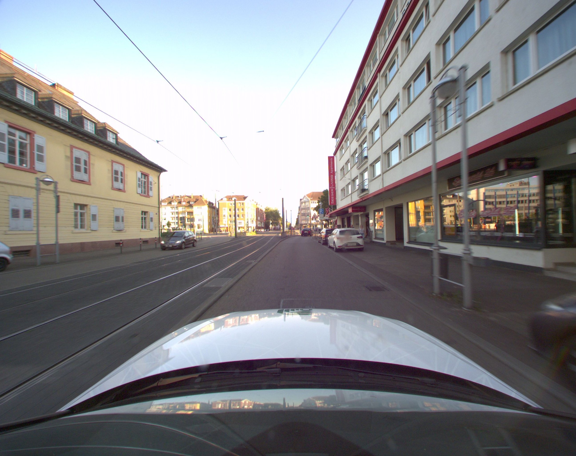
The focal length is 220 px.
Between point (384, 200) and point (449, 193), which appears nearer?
point (449, 193)

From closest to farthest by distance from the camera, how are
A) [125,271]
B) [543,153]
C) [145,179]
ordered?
[543,153], [125,271], [145,179]

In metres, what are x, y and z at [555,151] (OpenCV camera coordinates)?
(6.62, -1.87, 5.42)

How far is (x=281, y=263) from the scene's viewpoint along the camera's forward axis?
9.34 m

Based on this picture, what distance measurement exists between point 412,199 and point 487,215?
4.74 meters

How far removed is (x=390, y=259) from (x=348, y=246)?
130 inches

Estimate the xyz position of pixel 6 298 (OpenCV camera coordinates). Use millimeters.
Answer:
(-6611, 1623, 4987)

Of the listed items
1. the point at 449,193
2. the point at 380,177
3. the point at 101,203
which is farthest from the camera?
the point at 101,203

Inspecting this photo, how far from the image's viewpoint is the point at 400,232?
52.6 feet

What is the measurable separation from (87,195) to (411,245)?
77.9 ft

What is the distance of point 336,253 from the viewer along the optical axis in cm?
1242

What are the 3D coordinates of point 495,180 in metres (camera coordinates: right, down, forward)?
(6.72, -1.52, 7.11)

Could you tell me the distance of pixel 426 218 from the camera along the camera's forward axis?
13.2 m

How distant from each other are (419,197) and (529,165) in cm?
555

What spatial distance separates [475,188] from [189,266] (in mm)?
11328

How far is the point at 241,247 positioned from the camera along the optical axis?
17204 millimetres

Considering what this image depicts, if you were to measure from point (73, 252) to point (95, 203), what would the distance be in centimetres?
426

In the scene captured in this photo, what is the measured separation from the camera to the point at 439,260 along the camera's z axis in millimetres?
4804

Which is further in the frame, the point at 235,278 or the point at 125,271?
the point at 125,271

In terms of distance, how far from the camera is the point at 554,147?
5459 mm

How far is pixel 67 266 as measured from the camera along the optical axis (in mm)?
10505

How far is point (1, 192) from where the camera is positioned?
39.8 ft
